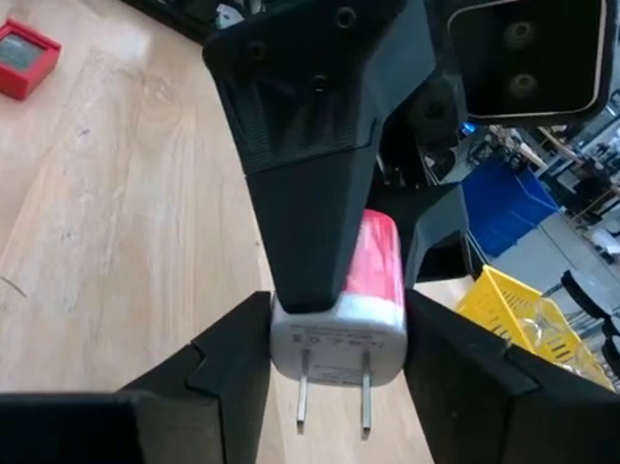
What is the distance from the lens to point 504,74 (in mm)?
151

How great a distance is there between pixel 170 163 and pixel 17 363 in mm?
177

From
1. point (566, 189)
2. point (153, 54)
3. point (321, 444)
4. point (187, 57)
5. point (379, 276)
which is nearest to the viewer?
point (379, 276)

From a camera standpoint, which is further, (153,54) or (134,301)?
(153,54)

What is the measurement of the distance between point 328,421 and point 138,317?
0.12 metres

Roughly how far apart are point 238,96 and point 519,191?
2991 mm

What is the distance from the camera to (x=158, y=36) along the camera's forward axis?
0.43 metres

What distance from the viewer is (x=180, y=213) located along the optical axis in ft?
0.90

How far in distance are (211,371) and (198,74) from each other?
42.1cm

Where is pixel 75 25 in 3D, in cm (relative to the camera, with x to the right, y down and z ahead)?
(-20.0, -17.6, 35.1)

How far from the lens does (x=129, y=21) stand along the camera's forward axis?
16.41 inches

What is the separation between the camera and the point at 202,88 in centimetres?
41.4

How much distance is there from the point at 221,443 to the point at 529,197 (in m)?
3.06

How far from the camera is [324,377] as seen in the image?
0.314ft

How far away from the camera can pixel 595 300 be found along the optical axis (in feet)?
1.14

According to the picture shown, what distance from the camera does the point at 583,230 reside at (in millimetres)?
5251

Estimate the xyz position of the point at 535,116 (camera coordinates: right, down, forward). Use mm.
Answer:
(81, -42, 156)

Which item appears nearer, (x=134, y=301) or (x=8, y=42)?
(x=134, y=301)

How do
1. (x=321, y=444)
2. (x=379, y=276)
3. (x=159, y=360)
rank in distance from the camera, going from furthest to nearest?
(x=321, y=444) → (x=159, y=360) → (x=379, y=276)

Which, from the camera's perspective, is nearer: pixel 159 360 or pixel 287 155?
pixel 287 155

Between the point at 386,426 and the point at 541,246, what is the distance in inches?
179.33

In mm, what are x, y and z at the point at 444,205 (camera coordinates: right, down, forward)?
(46, -9, 150)

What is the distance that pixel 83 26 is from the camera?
357 millimetres
